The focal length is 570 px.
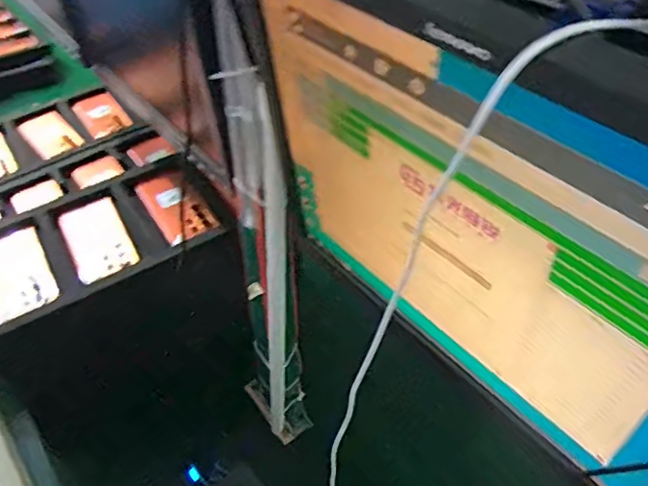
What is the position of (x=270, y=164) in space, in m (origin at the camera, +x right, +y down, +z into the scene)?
(-0.052, -0.075, 0.542)

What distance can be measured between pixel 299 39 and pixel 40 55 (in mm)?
1625

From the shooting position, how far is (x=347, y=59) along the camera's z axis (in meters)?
0.342

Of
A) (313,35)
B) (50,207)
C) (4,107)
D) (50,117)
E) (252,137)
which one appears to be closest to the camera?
(313,35)

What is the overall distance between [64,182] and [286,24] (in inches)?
34.05

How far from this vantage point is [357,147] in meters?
0.390

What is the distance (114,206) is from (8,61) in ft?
3.365

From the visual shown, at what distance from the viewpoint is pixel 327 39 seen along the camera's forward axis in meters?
0.349

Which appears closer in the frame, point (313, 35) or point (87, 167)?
point (313, 35)

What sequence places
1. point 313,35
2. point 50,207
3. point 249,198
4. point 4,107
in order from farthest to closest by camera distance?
point 4,107 > point 50,207 > point 249,198 > point 313,35

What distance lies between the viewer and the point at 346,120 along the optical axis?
383mm

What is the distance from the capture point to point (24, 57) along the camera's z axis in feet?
5.449

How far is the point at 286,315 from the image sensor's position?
73.7cm

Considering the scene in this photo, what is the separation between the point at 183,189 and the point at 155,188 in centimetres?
5.3

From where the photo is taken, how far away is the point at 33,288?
2.448ft

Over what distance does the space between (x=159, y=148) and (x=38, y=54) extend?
801 millimetres

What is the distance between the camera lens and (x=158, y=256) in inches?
31.13

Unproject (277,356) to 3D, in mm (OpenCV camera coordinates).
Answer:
(-63, 155, 773)

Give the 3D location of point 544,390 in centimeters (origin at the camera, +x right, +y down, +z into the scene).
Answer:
(15.4, 10.3, 40.1)

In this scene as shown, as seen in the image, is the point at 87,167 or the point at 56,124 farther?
the point at 56,124

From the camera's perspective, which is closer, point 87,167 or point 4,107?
point 87,167

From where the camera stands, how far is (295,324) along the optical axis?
76.1 centimetres

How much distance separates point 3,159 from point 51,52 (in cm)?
59.8
